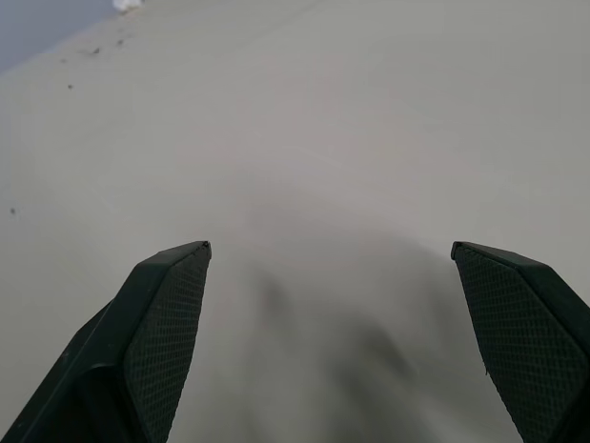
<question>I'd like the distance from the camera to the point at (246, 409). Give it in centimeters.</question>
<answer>About 9.2 centimeters.</answer>
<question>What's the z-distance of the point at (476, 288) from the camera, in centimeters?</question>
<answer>Depth: 8.8 centimeters.</answer>
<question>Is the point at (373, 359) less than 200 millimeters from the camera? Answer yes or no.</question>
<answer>yes</answer>
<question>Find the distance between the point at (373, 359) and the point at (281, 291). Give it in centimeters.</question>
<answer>I get 3.3 centimeters.</answer>
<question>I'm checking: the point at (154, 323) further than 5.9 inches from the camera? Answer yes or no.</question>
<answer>no</answer>
